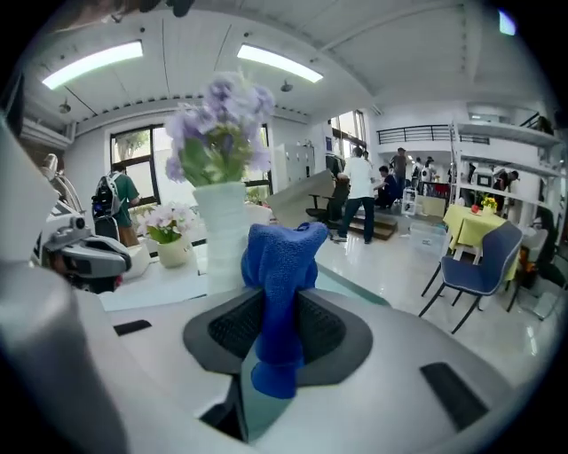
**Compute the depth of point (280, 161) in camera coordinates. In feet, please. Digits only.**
9.4

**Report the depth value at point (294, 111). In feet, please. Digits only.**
9.4

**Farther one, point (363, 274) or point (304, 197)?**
point (304, 197)

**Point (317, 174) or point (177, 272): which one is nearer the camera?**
point (177, 272)

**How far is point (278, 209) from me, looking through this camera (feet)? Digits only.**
8.4

